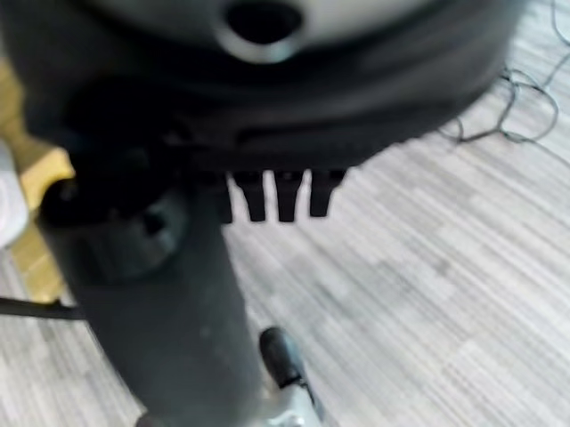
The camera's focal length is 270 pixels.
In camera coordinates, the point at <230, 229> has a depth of 63.5 centimetres.
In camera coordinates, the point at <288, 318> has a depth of 53.7 centimetres.
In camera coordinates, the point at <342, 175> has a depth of 9.5 centimetres.
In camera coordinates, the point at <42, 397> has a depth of 54.8 centimetres.
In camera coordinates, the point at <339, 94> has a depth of 5.2 centimetres.
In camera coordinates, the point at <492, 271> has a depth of 50.5 centimetres.
